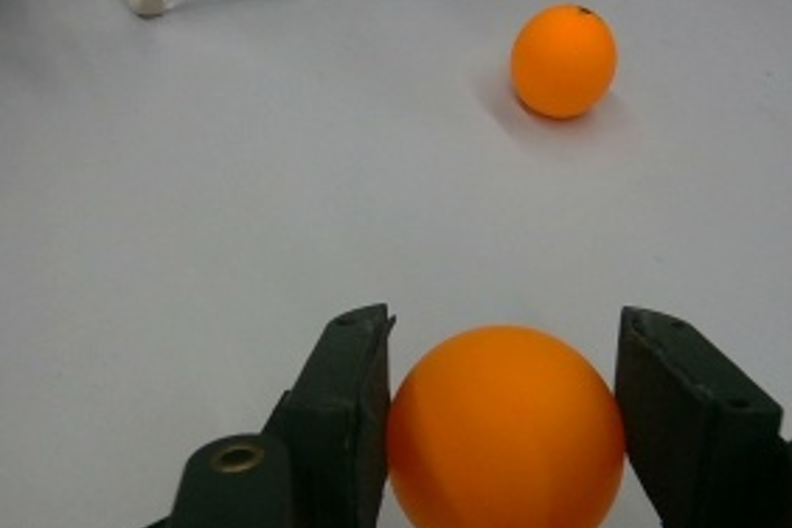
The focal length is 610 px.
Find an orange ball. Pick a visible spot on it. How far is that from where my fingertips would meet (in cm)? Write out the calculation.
Where the fingertips would meet: pixel (502, 355), depth ≈ 11.2 cm
Orange ball: pixel (506, 433), depth ≈ 8.0 cm
Ahead = object depth - fingertip depth = 8.0 - 11.2 = -3.2 cm
Right of the fingertips ≈ -0.2 cm
Down from the fingertips ≈ 0.8 cm
Total distance = √(ahead² + right² + down²) = √((-3.2)² + (-0.2)² + 0.8²) = 3.3 cm
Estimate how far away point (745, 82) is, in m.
0.272
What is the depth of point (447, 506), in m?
0.082
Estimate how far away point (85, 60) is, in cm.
22.7
